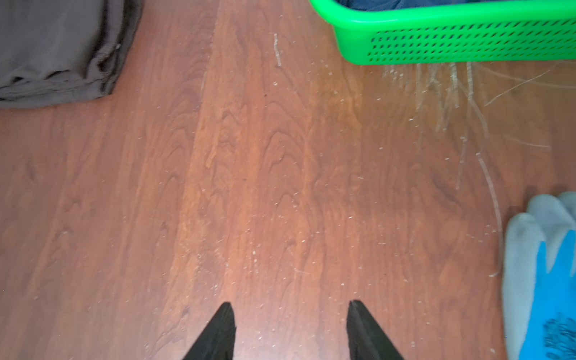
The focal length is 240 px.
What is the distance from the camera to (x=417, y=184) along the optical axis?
0.254 m

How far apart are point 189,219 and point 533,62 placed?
1.413ft

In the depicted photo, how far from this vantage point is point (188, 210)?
0.964 feet

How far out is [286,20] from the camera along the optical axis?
34.5cm

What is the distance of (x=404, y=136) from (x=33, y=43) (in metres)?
0.522

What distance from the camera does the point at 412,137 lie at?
268mm

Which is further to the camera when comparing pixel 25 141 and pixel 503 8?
pixel 25 141

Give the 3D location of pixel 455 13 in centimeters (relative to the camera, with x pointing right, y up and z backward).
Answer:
(14.1, 13.0, -19.8)

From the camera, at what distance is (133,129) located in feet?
1.118

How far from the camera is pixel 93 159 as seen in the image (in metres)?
0.339

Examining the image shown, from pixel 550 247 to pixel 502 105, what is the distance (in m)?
0.144

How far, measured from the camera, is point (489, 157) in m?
0.248

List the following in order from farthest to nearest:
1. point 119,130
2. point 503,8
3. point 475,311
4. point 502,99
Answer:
point 119,130 > point 502,99 > point 475,311 > point 503,8

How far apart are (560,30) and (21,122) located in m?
0.676

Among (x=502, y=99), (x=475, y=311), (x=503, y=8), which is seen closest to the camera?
(x=503, y=8)

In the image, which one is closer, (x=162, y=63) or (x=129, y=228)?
(x=129, y=228)

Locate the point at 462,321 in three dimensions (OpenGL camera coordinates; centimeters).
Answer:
(16.0, -12.0, -21.5)

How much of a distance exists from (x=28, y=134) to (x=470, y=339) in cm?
60.1

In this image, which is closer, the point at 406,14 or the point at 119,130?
the point at 406,14

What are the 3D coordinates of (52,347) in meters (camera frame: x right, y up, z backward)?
(-0.262, -0.175, -0.280)

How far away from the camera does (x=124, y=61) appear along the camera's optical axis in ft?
1.238

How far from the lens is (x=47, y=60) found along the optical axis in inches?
13.31

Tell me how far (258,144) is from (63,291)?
280mm
